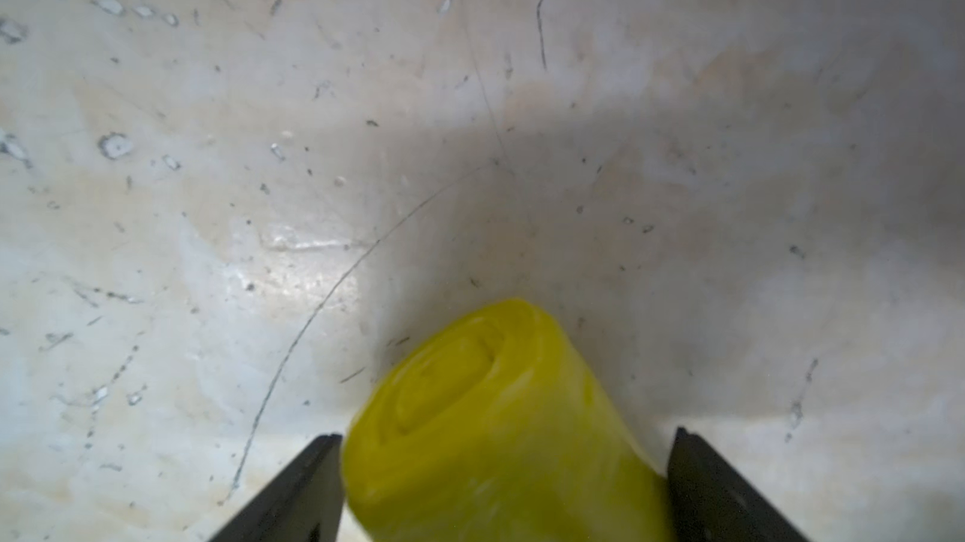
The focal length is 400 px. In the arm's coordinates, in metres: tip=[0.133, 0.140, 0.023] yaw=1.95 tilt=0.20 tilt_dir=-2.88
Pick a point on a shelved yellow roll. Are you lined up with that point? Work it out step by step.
Shelved yellow roll: pixel (507, 498)
Spot straight below the gripper: (498, 457)
Offset right in the image ~ 0.002 m
Offset up in the image ~ 0.012 m (as if seen from straight overhead; perspective puts the point's pixel below the landing spot)
Image right, in the arm's axes = (cos(yaw), sin(yaw)) = (cos(1.95), sin(1.95)) = (-0.370, 0.929)
Image up, in the arm's axes = (-sin(yaw), cos(yaw)) = (-0.929, -0.370)
Move = offset right * image right + offset up * image up = 0.002 * (-0.370, 0.929) + 0.012 * (-0.929, -0.370) = (-0.012, -0.003) m
Target = tip + move = (0.133, 0.140) + (-0.012, -0.003) = (0.121, 0.137) m
Length of the move = sqrt((-0.012)**2 + (-0.003)**2) = 0.012 m
Lined up (within 0.02 m)? 0.012 < 0.02, so yes
